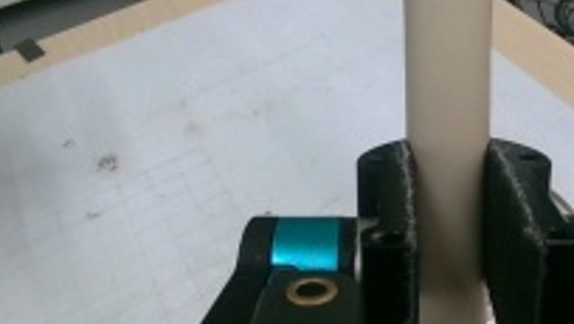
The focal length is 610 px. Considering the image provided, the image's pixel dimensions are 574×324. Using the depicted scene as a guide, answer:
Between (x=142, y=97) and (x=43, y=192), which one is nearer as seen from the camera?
(x=43, y=192)

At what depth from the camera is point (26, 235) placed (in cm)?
49.2

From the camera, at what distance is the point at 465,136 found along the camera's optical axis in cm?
9.8

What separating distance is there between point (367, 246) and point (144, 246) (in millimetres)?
398

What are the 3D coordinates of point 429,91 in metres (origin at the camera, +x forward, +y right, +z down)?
(0.097, 0.023, -0.011)

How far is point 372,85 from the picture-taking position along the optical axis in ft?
1.73

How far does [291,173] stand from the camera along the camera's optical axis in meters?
0.47

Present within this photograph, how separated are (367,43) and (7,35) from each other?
1856mm

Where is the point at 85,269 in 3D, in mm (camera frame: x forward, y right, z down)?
(455, -139, 76)

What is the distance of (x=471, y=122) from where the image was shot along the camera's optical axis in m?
0.10

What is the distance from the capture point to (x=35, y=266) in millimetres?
468

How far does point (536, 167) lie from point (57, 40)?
70.5cm

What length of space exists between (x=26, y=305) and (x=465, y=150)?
412mm

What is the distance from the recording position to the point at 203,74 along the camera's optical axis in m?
0.59

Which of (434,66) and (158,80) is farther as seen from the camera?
(158,80)

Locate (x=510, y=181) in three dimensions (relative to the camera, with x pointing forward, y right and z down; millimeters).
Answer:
(88, 34, 3)

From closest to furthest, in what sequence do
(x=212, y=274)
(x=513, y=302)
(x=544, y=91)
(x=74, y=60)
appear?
(x=513, y=302), (x=212, y=274), (x=544, y=91), (x=74, y=60)

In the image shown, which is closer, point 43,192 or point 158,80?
point 43,192

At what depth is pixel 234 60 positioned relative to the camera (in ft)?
1.97

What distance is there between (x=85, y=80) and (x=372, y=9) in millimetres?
288

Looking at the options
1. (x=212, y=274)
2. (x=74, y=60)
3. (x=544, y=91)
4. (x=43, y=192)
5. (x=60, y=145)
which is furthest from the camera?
(x=74, y=60)

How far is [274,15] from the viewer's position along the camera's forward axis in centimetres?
64.2

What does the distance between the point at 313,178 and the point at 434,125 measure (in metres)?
0.37
